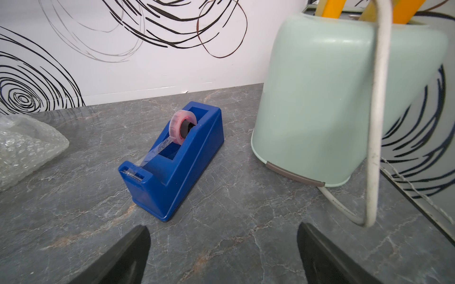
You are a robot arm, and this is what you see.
[INFO] the blue tape dispenser near column 146, row 180 horizontal side vs hand: left
